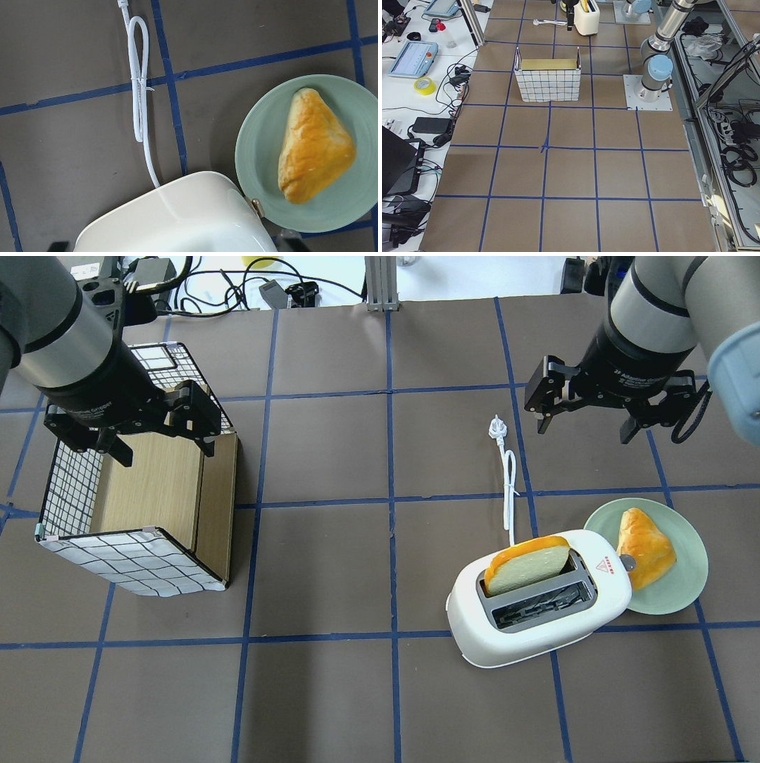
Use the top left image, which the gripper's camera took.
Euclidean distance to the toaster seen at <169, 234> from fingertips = 16.3 cm
